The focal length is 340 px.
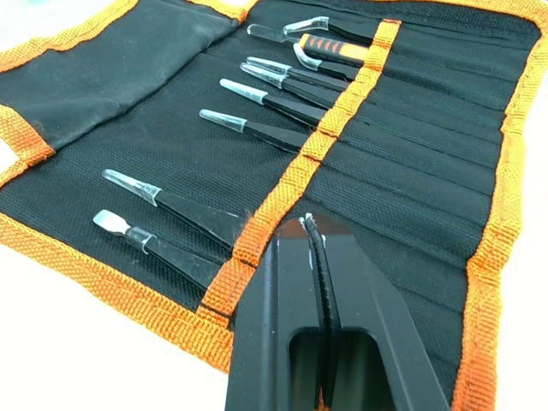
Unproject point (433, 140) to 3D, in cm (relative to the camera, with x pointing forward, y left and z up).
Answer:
(12.9, -6.2, 2.4)

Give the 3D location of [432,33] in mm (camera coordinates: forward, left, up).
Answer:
(172, -83, 88)

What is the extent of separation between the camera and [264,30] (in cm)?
18.1

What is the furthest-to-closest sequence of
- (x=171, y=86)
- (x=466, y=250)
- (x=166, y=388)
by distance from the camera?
(x=171, y=86)
(x=466, y=250)
(x=166, y=388)

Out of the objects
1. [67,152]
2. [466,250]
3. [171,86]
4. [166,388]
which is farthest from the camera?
[171,86]

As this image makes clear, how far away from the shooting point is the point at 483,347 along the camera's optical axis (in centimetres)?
8.6

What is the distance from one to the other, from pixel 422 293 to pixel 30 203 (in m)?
0.128

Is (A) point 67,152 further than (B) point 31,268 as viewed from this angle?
Yes

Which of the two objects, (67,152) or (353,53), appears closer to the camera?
(67,152)

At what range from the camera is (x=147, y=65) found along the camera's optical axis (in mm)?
159

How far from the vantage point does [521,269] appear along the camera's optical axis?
10.0cm

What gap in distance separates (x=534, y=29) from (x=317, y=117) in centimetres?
13.1

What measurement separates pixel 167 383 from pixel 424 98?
0.470 feet

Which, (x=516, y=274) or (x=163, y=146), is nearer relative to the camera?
(x=516, y=274)

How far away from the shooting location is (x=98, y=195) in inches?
4.50

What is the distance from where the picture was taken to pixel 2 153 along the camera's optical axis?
0.124m

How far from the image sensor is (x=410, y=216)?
0.108 meters

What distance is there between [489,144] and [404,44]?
7.2 cm

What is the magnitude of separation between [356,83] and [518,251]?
0.092 meters

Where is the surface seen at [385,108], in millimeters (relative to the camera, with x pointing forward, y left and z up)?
(140, -47, 40)

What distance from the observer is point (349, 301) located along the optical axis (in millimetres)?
62

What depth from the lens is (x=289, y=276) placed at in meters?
0.067

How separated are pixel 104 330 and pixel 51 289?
0.073 ft
